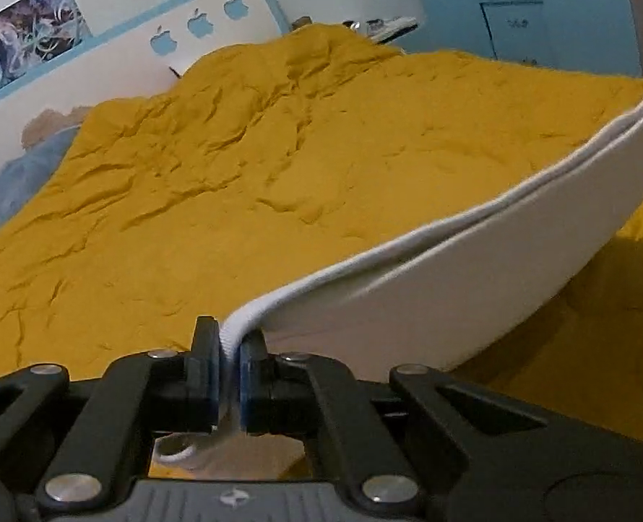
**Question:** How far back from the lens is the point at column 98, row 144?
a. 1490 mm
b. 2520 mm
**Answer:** a

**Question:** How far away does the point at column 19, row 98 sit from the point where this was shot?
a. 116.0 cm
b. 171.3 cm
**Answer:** b

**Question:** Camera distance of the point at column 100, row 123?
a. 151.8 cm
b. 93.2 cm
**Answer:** a

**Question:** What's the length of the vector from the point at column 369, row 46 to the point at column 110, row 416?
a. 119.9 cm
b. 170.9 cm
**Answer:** b

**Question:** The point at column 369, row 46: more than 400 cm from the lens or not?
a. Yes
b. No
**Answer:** b

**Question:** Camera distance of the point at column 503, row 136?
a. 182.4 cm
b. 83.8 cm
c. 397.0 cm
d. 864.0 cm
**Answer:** b

